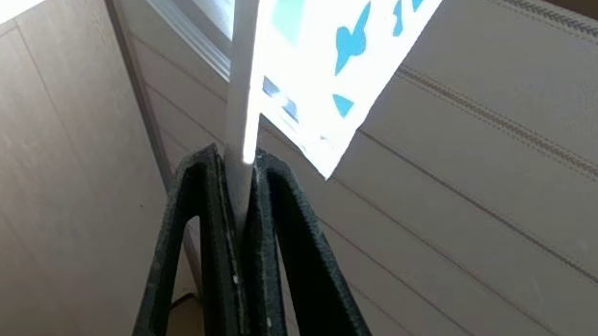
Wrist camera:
Question: Say which is nearer to the lens: the spot at pixel column 86, row 208 or the spot at pixel column 491, row 29.
[A] the spot at pixel column 491, row 29
[B] the spot at pixel column 86, row 208
Answer: A

Question: Tell me the distance between the camera and the spot at pixel column 26, row 174.
[A] 116 cm
[B] 61 cm
Answer: A

Question: So how far away from us is the spot at pixel column 1, row 65 in this picture?
[A] 101 cm
[B] 166 cm
Answer: A

Question: Depth order question: does the spot at pixel column 379, row 308 come after the spot at pixel column 69, row 183 going away from the camera?
[A] Yes
[B] No
Answer: B

Question: Guess how far the spot at pixel column 450, row 279 is from the lens.
[A] 85 cm
[B] 174 cm
Answer: A

Question: How far are the spot at pixel column 491, row 29 and the spot at pixel column 379, row 308 from each other?
[A] 58 cm
[B] 35 cm
Answer: A

